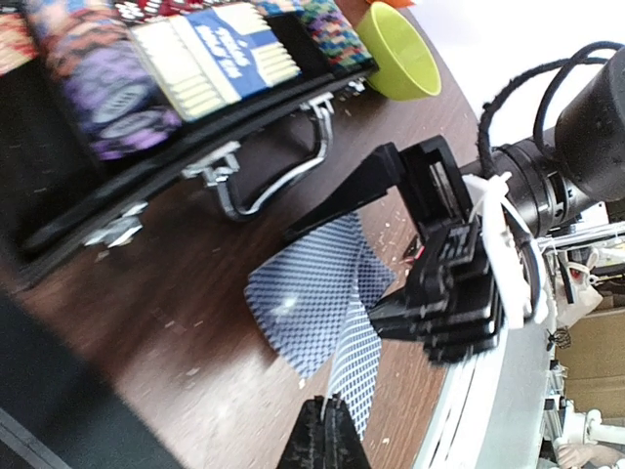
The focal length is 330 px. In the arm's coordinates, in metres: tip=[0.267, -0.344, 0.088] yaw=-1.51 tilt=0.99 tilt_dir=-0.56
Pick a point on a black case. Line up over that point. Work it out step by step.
Black case: pixel (62, 194)
Where the gripper would land: (220, 383)
Gap right in the picture ≈ -0.091 m
Gap up in the picture ≈ 0.076 m
Picture right, in the arm's axes = (cos(yaw), sin(yaw)) = (cos(-1.51), sin(-1.51)) = (0.061, -0.998)
Picture up, in the arm's axes = (-sin(yaw), cos(yaw)) = (0.998, 0.061)
Move = gap right × picture right + gap up × picture up = -0.091 × (0.061, -0.998) + 0.076 × (0.998, 0.061) = (0.070, 0.095) m
Goal = tip + move = (0.267, -0.344) + (0.070, 0.095) = (0.337, -0.249) m
Distance to move = √(0.070² + 0.095²) = 0.118 m
Lined up already (within 0.02 m)? 0.118 ≥ 0.02, so no
